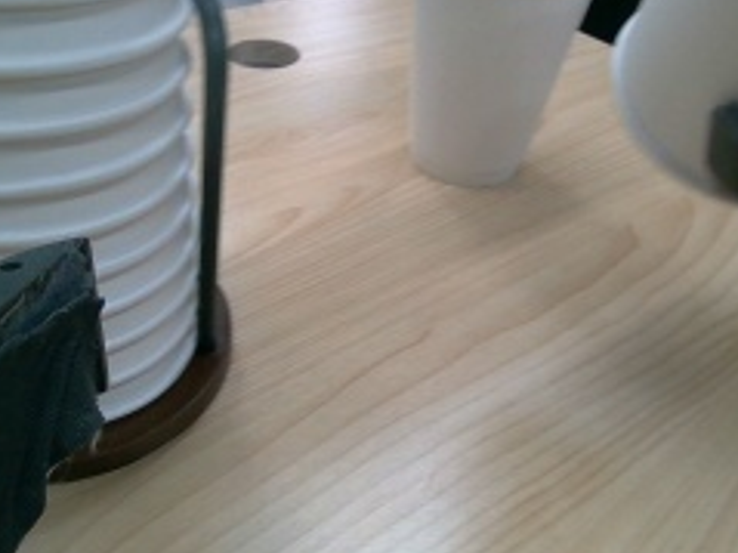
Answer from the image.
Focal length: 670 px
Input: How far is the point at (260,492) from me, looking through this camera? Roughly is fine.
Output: roughly 0.21 m
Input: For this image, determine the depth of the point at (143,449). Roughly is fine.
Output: roughly 0.21 m
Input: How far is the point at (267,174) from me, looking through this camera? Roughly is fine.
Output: roughly 0.34 m
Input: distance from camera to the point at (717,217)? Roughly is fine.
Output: roughly 0.35 m
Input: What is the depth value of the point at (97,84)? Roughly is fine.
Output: roughly 0.14 m
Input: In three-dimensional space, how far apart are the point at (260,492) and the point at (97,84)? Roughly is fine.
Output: roughly 0.13 m
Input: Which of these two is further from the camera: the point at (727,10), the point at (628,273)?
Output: the point at (628,273)
